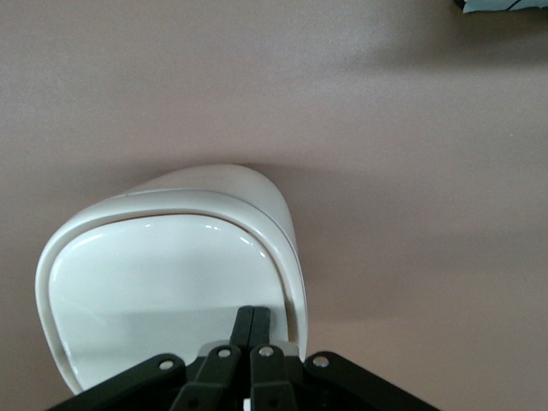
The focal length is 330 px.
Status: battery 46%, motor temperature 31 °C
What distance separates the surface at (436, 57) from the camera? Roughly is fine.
25 centimeters
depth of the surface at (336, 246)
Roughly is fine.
29 centimeters
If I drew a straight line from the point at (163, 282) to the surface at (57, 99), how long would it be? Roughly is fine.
21 centimeters
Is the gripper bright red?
No, it's black.
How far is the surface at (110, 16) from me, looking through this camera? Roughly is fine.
25 centimeters
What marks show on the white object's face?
Its glossy face has small bright spots of reflected light near the top.
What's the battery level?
The battery is at 46%.
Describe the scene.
A glossy white object with a rounded, raised rim lies on a plain beige-grey surface. A black gripper reaches in from the bottom edge, overlapping the object. A small piece of something pale blue-green with dark edges shows in the top right corner.
